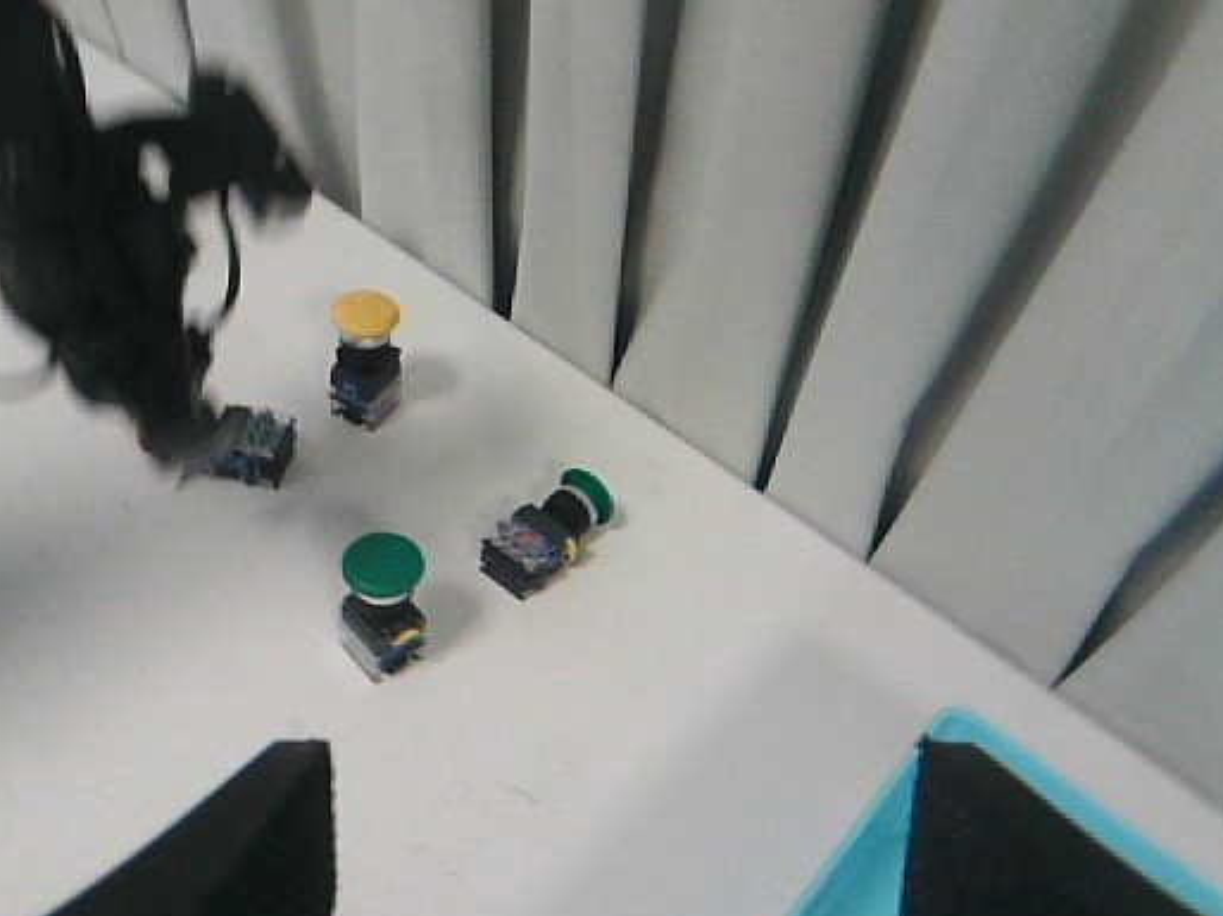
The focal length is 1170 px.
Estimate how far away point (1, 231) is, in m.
0.373
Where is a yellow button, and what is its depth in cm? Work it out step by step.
Location: (367, 315)
Opposite edges: (331, 315), (398, 315)
Span in the image = 398 - 331 = 67 px
True span ≈ 3.7 cm
Depth = focal length * true span / span in the image = 1170 * 3.7 / 67 = 64.6 cm
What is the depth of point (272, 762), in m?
0.105
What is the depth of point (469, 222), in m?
0.762
